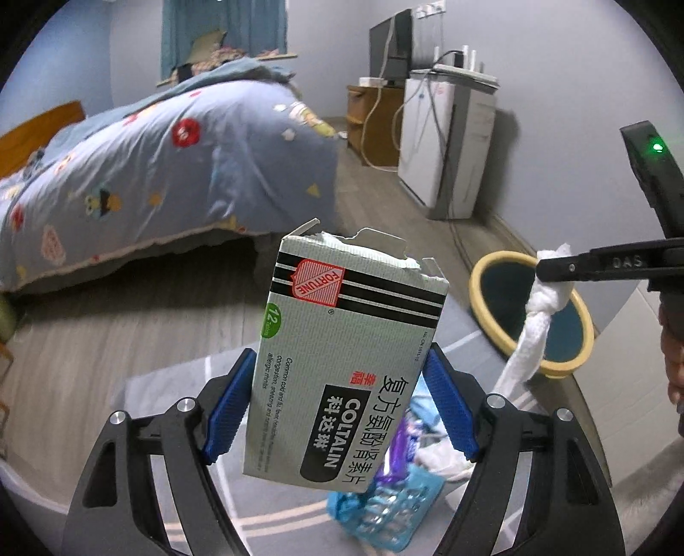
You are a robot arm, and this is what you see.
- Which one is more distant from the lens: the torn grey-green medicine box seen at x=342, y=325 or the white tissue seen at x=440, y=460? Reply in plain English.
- the white tissue
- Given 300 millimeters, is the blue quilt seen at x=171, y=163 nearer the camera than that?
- nope
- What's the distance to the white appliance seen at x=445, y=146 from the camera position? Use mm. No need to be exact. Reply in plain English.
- That's 820 millimeters.
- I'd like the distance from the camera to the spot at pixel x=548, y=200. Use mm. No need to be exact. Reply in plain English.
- Looks like 669 millimeters.
